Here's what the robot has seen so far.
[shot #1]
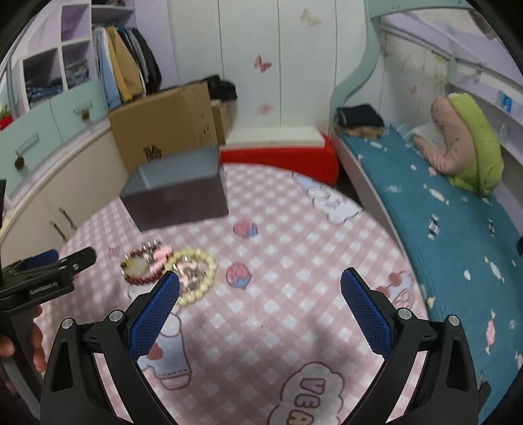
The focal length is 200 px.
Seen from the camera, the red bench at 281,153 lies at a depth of 122.6 centimeters.
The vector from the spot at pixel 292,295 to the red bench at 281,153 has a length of 114.8 centimeters.
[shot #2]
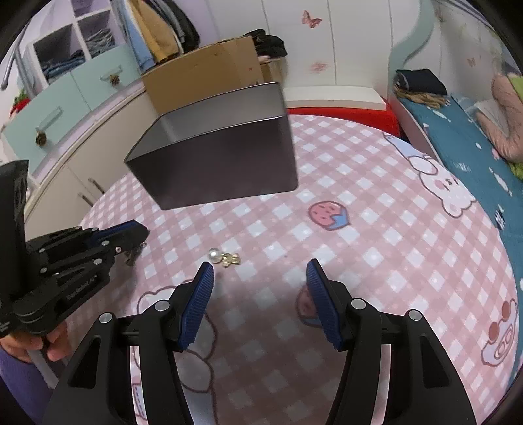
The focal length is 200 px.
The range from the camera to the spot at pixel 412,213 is 12.7 centimeters.
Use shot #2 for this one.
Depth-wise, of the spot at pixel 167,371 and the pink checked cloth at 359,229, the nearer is the spot at pixel 167,371.
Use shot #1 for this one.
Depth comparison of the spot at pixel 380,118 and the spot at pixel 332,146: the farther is the spot at pixel 332,146.
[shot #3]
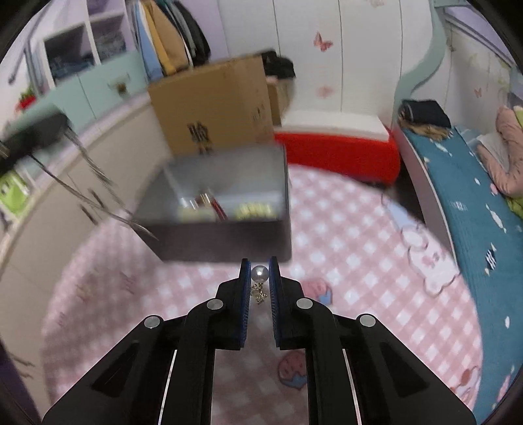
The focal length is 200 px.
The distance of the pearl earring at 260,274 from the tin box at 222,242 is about 4.8 centimeters.
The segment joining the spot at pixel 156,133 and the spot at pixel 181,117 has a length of 17.9 centimeters.
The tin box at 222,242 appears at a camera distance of 16.1 centimeters.
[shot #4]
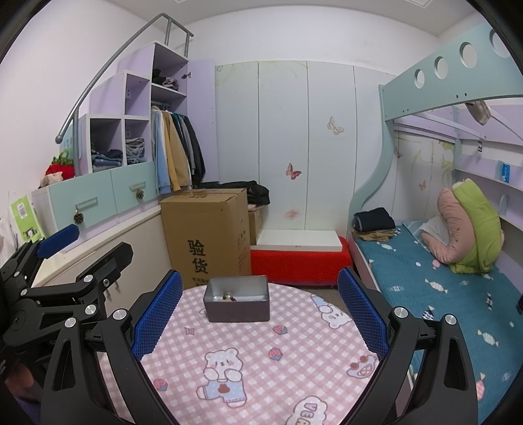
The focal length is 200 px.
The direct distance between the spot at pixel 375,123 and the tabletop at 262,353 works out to 172.2 centimeters.
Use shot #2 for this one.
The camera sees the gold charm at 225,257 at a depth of 14.4 centimeters.
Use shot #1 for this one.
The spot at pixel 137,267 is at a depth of 22.2 centimeters.
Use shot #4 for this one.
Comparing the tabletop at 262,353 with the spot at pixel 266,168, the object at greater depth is the spot at pixel 266,168.
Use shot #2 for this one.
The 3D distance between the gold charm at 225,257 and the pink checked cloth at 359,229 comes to 10.0 centimeters.
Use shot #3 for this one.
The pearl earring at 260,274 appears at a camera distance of 12.6 centimeters.
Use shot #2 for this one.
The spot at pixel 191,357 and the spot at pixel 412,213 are 19.3 centimeters apart.
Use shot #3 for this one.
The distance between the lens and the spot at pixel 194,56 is 90.1 centimeters.
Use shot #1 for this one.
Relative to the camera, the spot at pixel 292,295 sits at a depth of 18.9 centimeters.
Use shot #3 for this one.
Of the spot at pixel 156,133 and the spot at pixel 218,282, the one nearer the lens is the spot at pixel 218,282.
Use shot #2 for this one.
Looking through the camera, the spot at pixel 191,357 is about 10.5 centimeters away.
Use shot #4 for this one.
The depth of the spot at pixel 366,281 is 107.7 centimeters.
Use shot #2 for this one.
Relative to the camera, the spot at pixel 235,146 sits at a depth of 13.5 centimeters.
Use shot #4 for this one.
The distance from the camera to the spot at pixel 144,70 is 91.5 centimeters.
